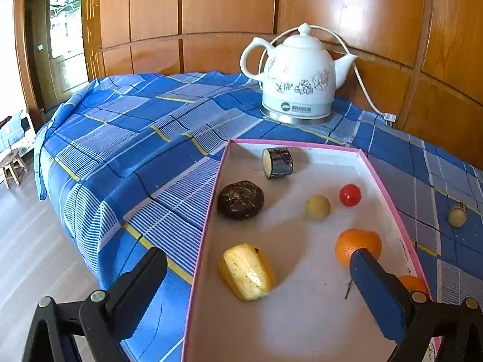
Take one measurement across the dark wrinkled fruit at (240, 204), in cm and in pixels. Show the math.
True size: about 4.0 cm
Endpoints: (240, 181), (240, 220)
Size in pixels = 220 - 181 = 39 px
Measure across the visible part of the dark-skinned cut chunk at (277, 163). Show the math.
True size: about 3.5 cm
Endpoints: (275, 147), (280, 176)
Size in pixels = sqrt((280 - 275)^2 + (176 - 147)^2) = 29 px
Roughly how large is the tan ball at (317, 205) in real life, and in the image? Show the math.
True size: about 2.6 cm
Endpoints: (317, 195), (317, 221)
Size in pixels = 221 - 195 = 26 px
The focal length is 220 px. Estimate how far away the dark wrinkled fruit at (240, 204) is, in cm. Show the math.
Distance from the camera = focal length * true size / size in pixels = 220 * 4.0 / 39 = 22.6 cm
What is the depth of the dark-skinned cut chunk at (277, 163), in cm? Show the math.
Distance from the camera = focal length * true size / size in pixels = 220 * 3.5 / 29 = 26.6 cm
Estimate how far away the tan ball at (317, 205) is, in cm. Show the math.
Distance from the camera = focal length * true size / size in pixels = 220 * 2.6 / 26 = 22.0 cm
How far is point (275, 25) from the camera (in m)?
0.484
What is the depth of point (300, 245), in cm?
19.7
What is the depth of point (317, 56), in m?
0.339
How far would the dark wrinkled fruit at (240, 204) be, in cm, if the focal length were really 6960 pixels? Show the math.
Distance from the camera = focal length * true size / size in pixels = 6960 * 4.0 / 39 = 713.8 cm
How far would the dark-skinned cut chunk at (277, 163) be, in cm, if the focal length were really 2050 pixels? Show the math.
Distance from the camera = focal length * true size / size in pixels = 2050 * 3.5 / 29 = 247.4 cm
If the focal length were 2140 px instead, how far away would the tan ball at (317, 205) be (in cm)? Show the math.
Distance from the camera = focal length * true size / size in pixels = 2140 * 2.6 / 26 = 214.0 cm
